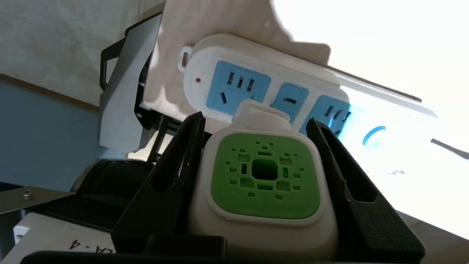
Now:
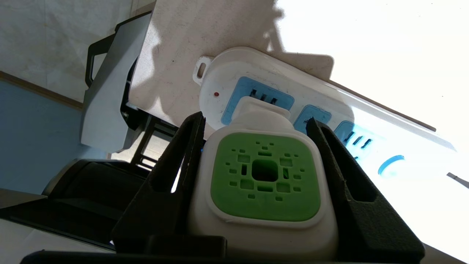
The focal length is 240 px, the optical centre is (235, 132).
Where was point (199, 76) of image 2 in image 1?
[184, 65]
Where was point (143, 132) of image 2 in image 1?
[157, 131]
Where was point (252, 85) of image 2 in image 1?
[230, 68]
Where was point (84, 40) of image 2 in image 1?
[96, 45]
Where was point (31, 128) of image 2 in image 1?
[54, 133]
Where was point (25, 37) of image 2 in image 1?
[43, 48]
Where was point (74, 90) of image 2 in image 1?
[89, 94]
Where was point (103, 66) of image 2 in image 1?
[116, 70]
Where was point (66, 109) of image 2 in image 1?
[84, 114]
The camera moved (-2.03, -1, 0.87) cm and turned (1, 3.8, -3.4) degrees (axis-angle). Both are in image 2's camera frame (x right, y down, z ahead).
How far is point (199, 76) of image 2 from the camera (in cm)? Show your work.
Same point in image 1: (184, 65)
Lens distortion: small
With the camera's turn undone = (184, 65) rotated by (-1, -3.8, 3.4) degrees = (171, 65)
Disparity in x = 171 - 199 = -28 px
Pixels from centre = 171 - 235 = -64 px
Depth = (focal length * move right - pixels from centre * move ahead) / disparity = (240 * (-2.03) - (-64) * 0.87) / (-28) = (-487.2 - (-55.68)) / (-28) = -431.52 / (-28) = 15.4 cm
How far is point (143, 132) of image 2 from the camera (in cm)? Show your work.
Same point in image 1: (157, 131)
Lens distortion: small
With the camera's turn undone = (157, 131) rotated by (-1, -3.8, 3.4) degrees = (139, 130)
Disparity in x = 139 - 143 = -4 px, too small to triangulate
Estimated depth ~ 92.4 cm
